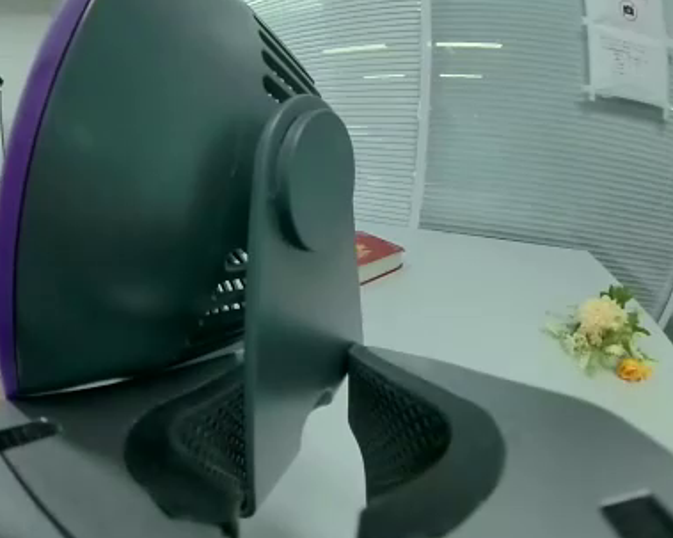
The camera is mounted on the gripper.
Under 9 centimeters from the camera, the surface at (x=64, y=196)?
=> yep
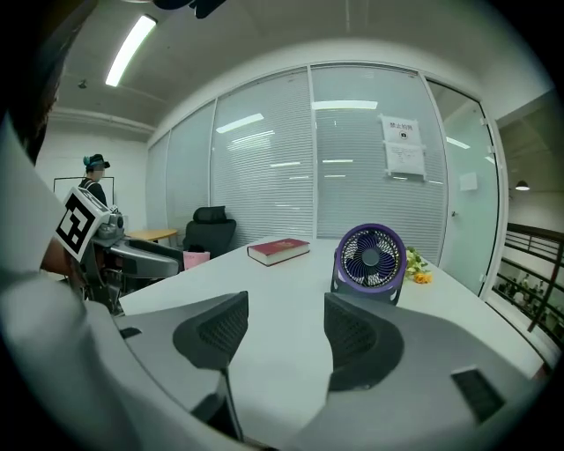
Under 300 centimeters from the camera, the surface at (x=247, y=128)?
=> yep
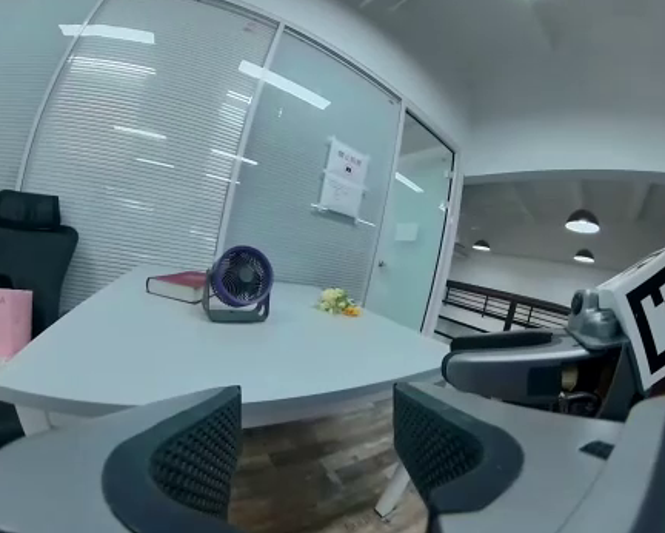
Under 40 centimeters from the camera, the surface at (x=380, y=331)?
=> nope
